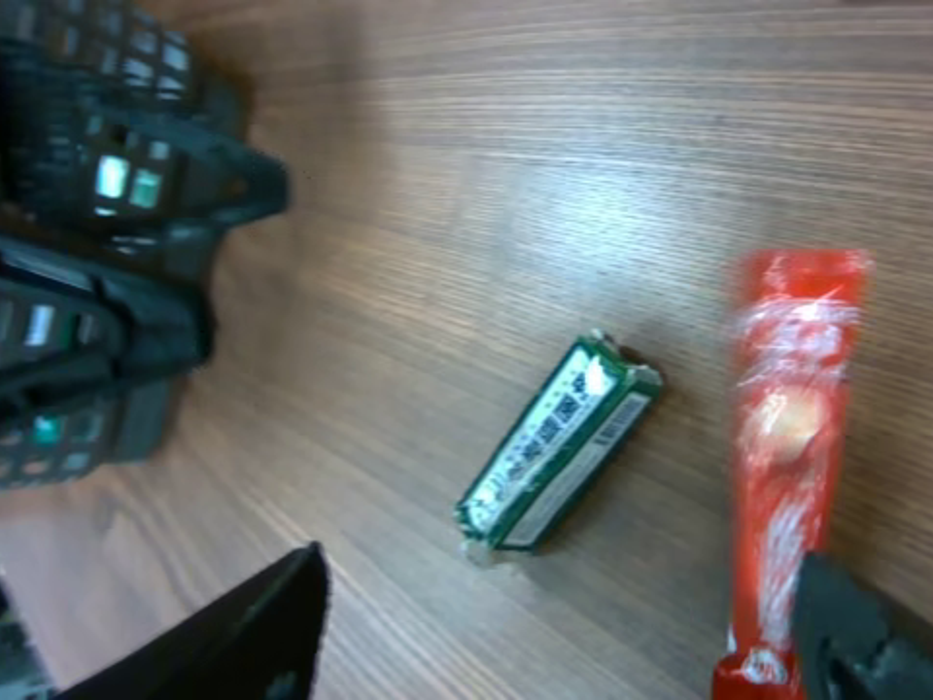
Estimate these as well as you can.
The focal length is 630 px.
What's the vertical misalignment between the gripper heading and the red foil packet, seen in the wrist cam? 0.8 cm up
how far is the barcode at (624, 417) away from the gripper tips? 15.1 cm
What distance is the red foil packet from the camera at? 19.7 cm
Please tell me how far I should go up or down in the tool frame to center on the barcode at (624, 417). 5.4 cm down
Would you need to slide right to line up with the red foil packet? yep
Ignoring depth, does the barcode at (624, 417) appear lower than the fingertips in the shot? nope
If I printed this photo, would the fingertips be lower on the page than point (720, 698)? nope
